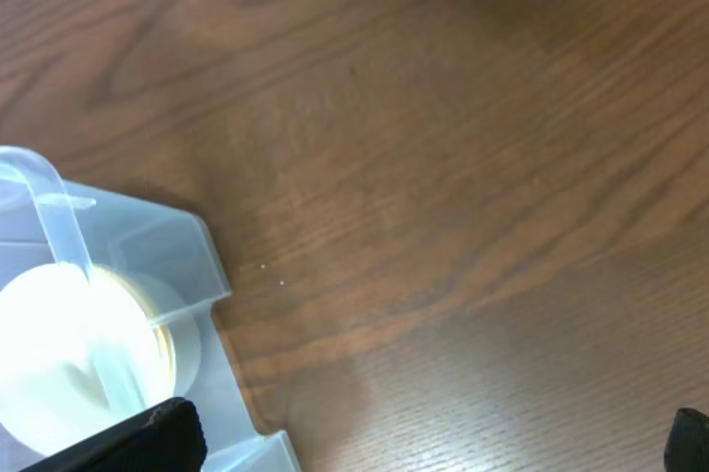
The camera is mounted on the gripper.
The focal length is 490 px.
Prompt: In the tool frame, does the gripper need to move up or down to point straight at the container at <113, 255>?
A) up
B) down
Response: B

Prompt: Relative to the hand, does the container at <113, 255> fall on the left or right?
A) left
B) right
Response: A

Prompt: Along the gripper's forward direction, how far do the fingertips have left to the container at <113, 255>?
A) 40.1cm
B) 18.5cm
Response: B

